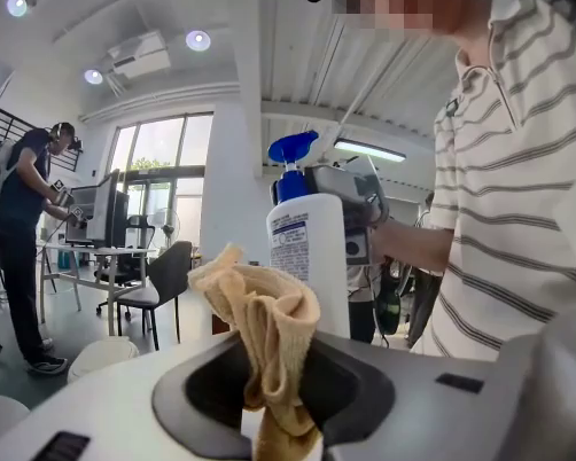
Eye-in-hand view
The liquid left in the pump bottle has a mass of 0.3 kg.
Query: The cloth @ 267,344 vs the point at 407,210: is the first one nearer the camera?
Result: Yes.
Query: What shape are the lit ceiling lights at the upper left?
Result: Round
Query: How much is the distance from the point at 407,210 to the cloth @ 267,344? Report lengths in meters. Number only.
Result: 5.38
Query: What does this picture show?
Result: It shows a close-up gripper view of an indoor workspace with two people, a cloth and a pump bottle.
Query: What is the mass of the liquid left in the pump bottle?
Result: 0.3 kg
Query: Estimate the distance from the camera to the point at 243,220. Report lengths in meters. Number only.
Result: 3.73
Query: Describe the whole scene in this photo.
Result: A gripper-mounted camera looks out over a bright, white-walled workspace, with a beige cloth and a white bottle with a blue pump top close to the camera. A person in a striped shirt stands on the right, and another person in dark clothes stands by a table on the left. Tall windows, chairs and ceiling lights are visible in the background.
